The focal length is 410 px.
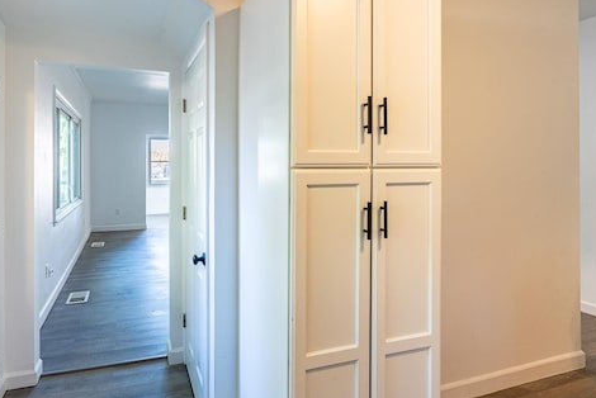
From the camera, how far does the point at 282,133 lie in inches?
54.8

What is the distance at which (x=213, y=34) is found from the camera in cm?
194

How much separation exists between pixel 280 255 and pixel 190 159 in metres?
1.61

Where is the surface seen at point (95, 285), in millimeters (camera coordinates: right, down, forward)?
(-2360, 1009, 4883)

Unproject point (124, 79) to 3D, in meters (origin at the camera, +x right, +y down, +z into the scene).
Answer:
(-2.40, -1.67, 5.68)

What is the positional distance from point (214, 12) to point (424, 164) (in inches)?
48.3

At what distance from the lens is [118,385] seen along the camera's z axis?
2.78 m

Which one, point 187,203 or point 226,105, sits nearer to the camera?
point 226,105

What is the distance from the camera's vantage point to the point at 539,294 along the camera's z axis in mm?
2717

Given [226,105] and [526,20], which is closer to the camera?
[226,105]

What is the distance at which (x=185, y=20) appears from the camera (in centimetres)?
227

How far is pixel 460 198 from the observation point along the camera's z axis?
8.11 ft

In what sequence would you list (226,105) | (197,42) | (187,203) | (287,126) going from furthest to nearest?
(187,203) > (197,42) > (226,105) > (287,126)

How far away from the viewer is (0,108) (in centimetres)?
246

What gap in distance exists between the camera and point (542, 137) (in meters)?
2.68

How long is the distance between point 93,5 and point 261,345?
198cm

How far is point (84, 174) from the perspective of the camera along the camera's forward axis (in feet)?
24.4

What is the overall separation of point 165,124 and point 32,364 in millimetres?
6938

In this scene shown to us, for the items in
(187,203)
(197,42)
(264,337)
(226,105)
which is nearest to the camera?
(264,337)

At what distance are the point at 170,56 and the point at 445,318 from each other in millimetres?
2536

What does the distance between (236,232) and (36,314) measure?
5.58ft

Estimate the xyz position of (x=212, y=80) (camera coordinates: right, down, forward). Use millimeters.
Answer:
(-417, -582, 1991)

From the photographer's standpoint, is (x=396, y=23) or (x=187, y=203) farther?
(x=187, y=203)
